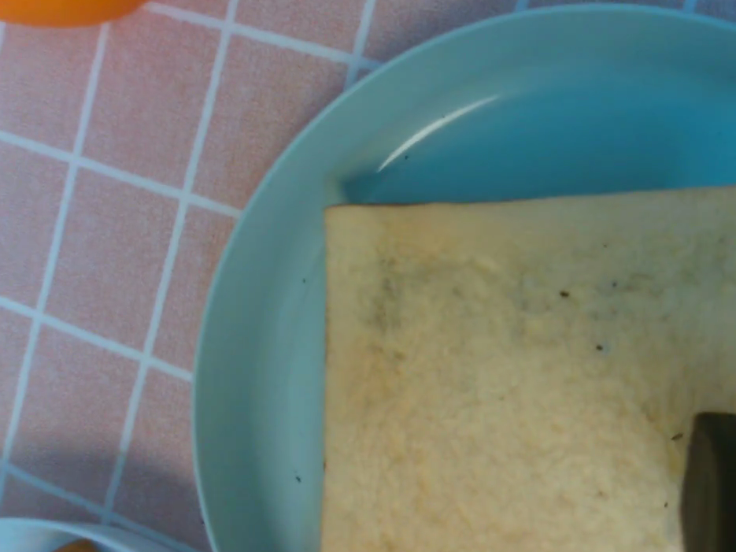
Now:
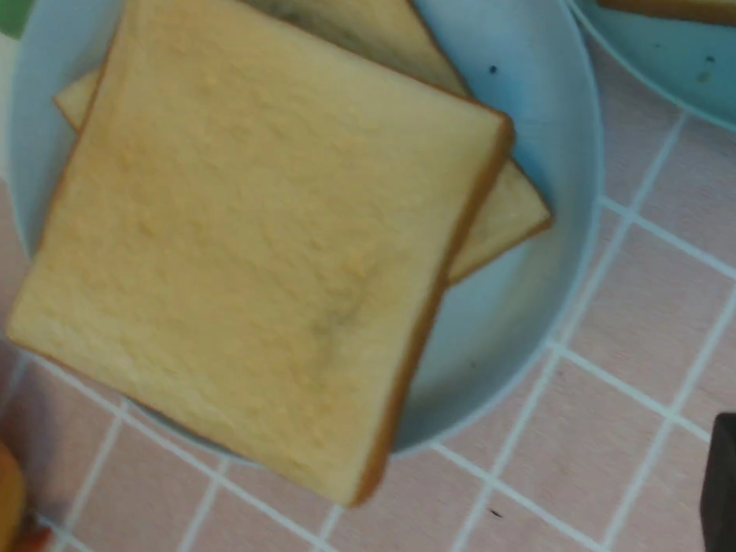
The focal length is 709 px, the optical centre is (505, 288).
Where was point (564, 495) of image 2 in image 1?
out of view
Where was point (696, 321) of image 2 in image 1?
out of view
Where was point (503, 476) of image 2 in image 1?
out of view
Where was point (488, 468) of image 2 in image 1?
out of view
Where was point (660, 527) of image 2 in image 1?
out of view
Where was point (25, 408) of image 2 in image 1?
out of view
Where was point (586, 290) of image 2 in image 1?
out of view
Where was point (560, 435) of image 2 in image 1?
out of view
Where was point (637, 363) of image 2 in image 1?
out of view
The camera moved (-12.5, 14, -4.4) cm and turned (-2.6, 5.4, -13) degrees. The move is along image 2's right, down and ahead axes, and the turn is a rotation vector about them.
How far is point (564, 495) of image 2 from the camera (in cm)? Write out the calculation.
Same point in image 1: out of view, so can't triangulate
Depth ≈ 23.4 cm
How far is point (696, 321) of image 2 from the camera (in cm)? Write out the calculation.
Same point in image 1: out of view, so can't triangulate
Depth ≈ 23.2 cm
